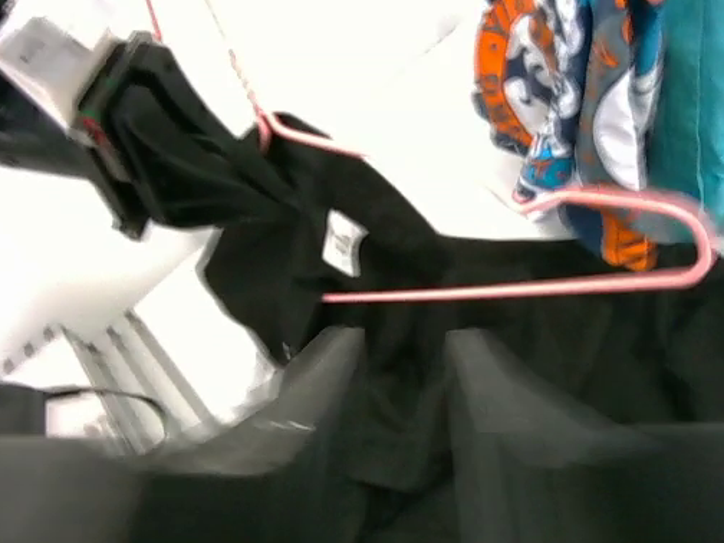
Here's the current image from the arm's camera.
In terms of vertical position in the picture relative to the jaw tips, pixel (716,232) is further up.
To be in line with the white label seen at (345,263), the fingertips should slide 4.3cm to the left.
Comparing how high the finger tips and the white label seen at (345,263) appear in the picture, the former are lower.
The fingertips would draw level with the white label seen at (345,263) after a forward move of 17.9cm.
